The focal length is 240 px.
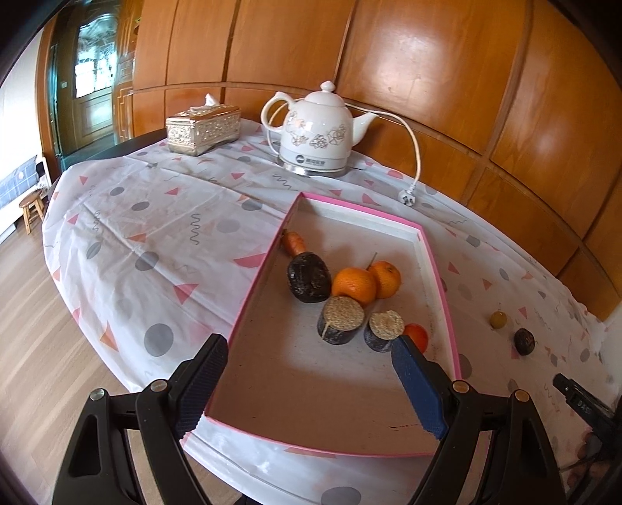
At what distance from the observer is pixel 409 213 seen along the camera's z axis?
380 millimetres

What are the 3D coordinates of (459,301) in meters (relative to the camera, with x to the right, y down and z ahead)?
(0.202, 0.042, 0.272)

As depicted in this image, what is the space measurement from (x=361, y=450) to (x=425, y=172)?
0.546m

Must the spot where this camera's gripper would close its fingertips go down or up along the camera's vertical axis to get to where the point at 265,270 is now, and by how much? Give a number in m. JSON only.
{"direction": "up", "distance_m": 0.035}

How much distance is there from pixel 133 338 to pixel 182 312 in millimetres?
57

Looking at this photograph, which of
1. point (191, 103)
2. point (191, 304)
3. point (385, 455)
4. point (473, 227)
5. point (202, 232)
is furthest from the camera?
point (191, 103)

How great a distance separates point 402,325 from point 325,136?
35.6cm

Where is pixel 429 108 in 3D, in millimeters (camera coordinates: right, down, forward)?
(263, -350, 382)

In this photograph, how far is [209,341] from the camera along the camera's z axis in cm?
9.6

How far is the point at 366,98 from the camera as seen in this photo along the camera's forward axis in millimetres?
436

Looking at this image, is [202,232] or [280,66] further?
[280,66]

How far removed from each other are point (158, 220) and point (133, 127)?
3.896ft

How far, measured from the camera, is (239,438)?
139 mm

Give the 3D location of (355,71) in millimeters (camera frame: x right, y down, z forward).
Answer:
(107, -459, 403)

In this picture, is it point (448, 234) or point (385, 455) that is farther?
point (448, 234)

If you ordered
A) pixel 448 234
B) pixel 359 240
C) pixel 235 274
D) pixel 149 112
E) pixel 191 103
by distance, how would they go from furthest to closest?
pixel 149 112
pixel 191 103
pixel 448 234
pixel 359 240
pixel 235 274

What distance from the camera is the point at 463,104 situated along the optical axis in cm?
33.5

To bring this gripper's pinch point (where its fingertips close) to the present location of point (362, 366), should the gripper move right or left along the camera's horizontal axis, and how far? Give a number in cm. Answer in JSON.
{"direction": "right", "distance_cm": 4.5}

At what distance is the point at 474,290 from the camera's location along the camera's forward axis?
0.983 feet

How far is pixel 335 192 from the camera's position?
40.1cm

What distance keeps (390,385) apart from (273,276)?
0.501 feet

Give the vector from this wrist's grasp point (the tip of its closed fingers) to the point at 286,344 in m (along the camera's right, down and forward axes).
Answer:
(-0.018, 0.027, 0.059)

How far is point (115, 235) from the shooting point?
0.240 metres

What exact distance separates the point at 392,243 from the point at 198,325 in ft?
0.869

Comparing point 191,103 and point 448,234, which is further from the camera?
point 191,103

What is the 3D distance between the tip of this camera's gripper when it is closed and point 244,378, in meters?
0.075

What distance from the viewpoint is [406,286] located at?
0.265 m
